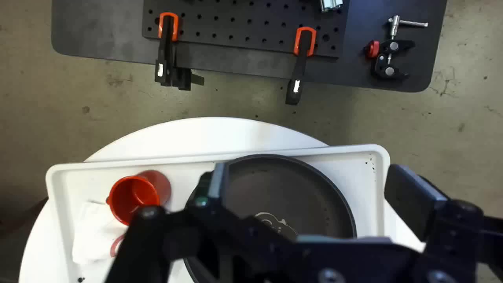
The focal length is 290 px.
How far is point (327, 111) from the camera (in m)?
1.254
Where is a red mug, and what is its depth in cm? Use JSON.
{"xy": [142, 190], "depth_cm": 57.4}
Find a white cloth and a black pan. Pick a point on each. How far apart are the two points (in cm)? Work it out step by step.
White cloth: pixel (100, 230), depth ≈ 56.8 cm
Black pan: pixel (280, 191), depth ≈ 55.6 cm
Offset in the image plane ≈ 36.2 cm
Depth offset = 56.8 - 55.6 = 1.2 cm
Distance = √(offset in the image plane² + depth offset²) = √(36.2² + 1.2²) = 36.2 cm
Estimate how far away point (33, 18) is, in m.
1.296
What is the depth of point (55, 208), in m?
0.587
